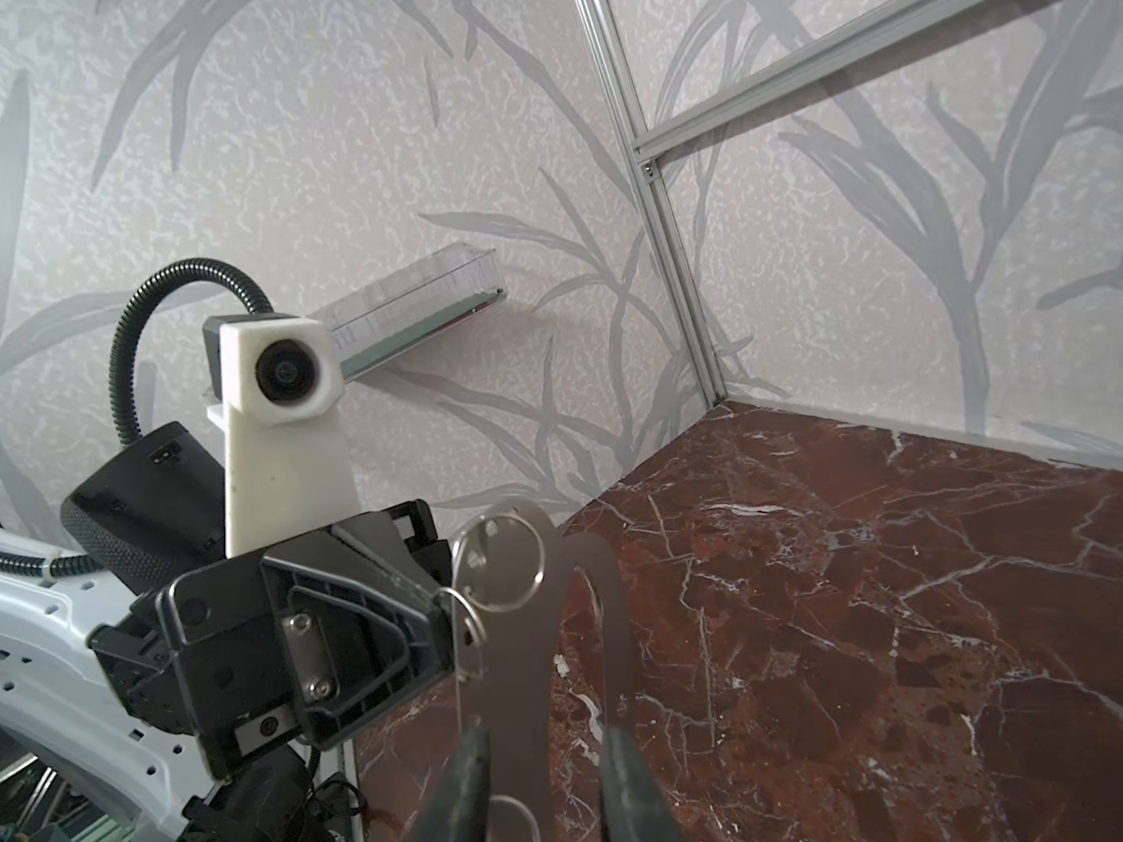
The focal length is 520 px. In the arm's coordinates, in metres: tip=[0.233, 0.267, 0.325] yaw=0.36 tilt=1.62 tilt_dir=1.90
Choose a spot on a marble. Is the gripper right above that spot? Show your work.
Marble: at (960, 650)
Spot straight below the gripper: below the picture
Gap right in the picture ≈ 0.216 m
Gap up in the picture ≈ 0.227 m
Picture right, in the arm's axes = (cos(yaw), sin(yaw)) = (cos(0.36), sin(0.36)) = (0.936, 0.352)
Picture up, in the arm's axes = (-sin(yaw), cos(yaw)) = (-0.352, 0.936)
Move = gap right × picture right + gap up × picture up = 0.216 × (0.936, 0.352) + 0.227 × (-0.352, 0.936) = (0.122, 0.289) m
Goal = tip + move = (0.233, 0.267) + (0.122, 0.289) = (0.355, 0.556) m
Distance to move = √(0.122² + 0.289²) = 0.314 m
Lined up (within 0.02 m)? 0.314 ≥ 0.02, so no
